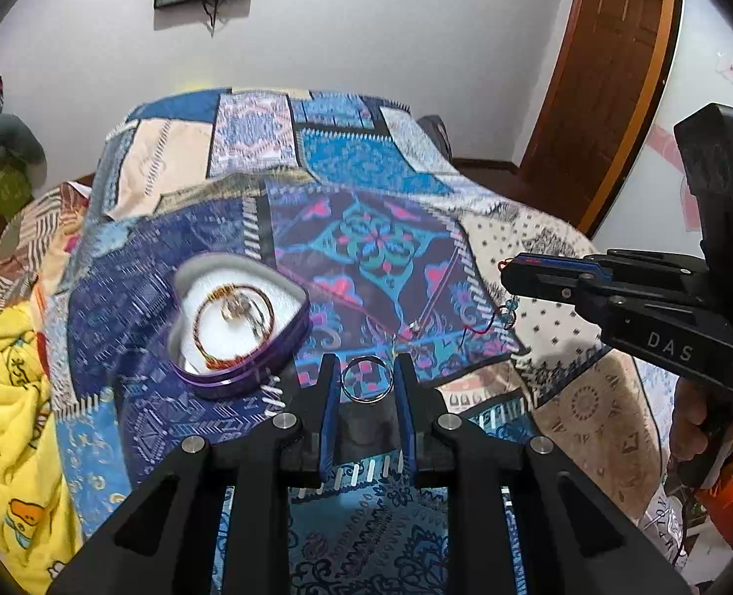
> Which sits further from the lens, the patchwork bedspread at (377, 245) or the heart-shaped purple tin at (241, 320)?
the patchwork bedspread
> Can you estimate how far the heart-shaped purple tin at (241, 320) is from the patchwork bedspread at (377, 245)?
13.7 centimeters
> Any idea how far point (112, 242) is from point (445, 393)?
34.2 centimeters
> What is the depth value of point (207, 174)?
43.8 centimeters
